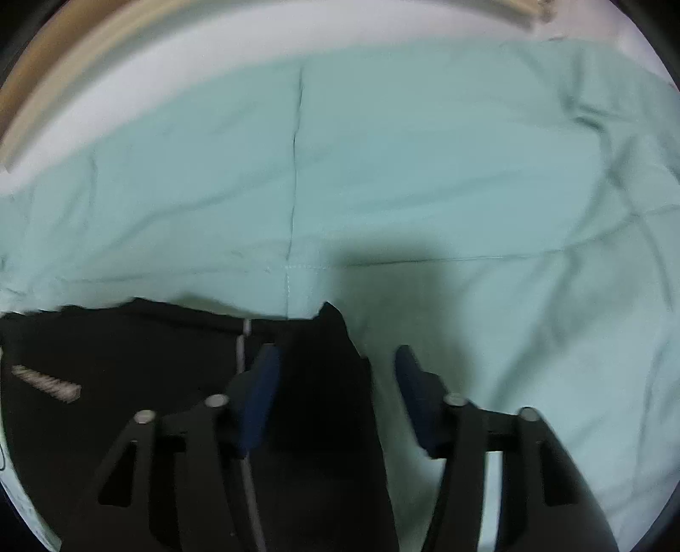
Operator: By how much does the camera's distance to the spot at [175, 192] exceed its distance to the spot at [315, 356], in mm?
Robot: 89 mm.
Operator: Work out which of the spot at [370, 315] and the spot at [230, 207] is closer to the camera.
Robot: The spot at [370, 315].
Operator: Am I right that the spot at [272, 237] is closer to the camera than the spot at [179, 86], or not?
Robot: Yes.
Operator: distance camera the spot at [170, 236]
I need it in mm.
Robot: 243 mm.
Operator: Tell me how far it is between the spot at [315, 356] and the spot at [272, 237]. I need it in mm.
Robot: 119 mm.
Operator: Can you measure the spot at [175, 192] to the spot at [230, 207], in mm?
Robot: 92 mm.
